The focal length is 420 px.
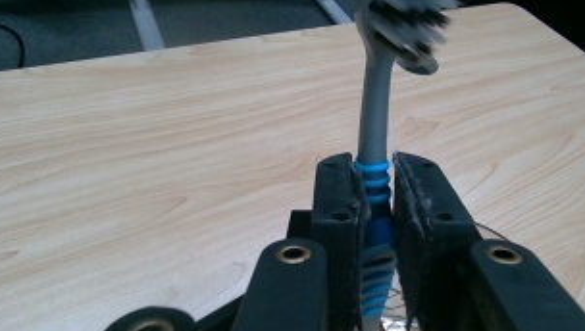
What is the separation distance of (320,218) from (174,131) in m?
0.276

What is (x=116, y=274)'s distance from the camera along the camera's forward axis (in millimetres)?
255

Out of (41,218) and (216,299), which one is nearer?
(216,299)

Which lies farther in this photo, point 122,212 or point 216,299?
point 122,212

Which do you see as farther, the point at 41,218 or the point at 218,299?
the point at 41,218

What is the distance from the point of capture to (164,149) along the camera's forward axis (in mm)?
322

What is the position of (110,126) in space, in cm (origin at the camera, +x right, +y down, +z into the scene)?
(-13.7, -3.0, 33.2)

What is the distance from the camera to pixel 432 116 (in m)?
0.383

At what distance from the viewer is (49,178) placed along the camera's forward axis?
29.5cm

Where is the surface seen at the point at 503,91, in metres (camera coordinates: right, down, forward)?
(0.225, -0.079, 0.425)

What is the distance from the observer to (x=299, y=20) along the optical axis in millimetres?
1722

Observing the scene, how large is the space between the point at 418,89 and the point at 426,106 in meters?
0.026

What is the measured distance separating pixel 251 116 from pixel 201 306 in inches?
6.51

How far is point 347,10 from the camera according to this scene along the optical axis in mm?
1796

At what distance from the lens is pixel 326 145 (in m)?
0.344

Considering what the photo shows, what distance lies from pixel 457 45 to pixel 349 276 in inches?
18.33

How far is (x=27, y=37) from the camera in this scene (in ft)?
4.782

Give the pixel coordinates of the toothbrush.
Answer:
[372, 108]
